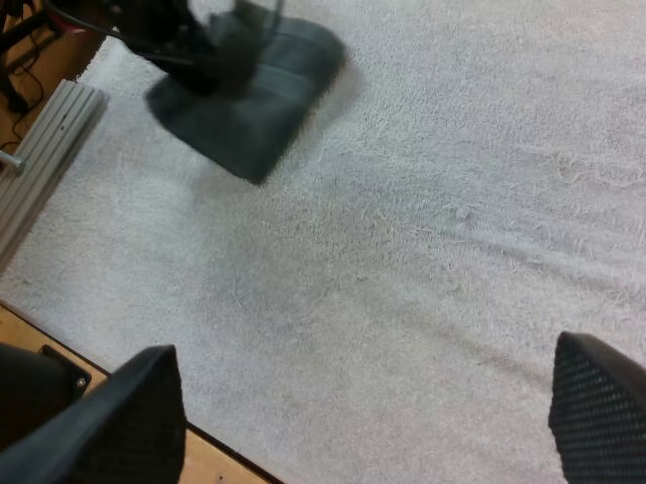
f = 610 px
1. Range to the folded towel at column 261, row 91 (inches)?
About 23.9 inches
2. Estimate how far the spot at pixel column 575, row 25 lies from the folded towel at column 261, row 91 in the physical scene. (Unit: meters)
About 0.287 meters
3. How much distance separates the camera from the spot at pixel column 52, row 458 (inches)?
About 2.8 inches
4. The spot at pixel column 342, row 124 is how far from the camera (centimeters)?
About 55.5 centimeters
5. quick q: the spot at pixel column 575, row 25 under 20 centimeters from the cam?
No
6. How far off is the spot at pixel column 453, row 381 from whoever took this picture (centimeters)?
About 41.8 centimeters
